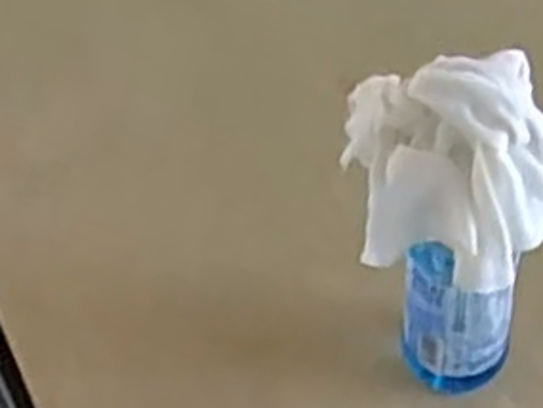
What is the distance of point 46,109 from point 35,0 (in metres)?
0.115

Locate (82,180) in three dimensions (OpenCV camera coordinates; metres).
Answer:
(-0.120, -0.016, 0.811)

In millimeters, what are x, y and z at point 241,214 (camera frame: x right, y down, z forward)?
(-19, 7, 790)

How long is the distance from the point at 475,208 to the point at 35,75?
41.6 centimetres

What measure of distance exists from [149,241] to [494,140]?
30.7 centimetres

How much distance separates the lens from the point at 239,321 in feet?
2.433

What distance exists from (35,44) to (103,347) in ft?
0.855

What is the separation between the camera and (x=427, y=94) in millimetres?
549

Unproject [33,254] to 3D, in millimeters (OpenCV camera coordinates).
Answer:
(-144, 31, 773)

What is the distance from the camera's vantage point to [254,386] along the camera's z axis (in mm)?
712

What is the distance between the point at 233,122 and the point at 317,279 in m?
0.144

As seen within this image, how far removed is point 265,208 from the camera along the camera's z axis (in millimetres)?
791

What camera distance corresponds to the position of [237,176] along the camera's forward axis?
81.1cm

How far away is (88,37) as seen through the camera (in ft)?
2.942

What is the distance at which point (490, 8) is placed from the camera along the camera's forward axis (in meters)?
0.891

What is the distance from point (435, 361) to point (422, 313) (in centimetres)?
3.6

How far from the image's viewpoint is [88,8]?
3.010 ft

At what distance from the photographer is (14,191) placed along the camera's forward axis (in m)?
0.801
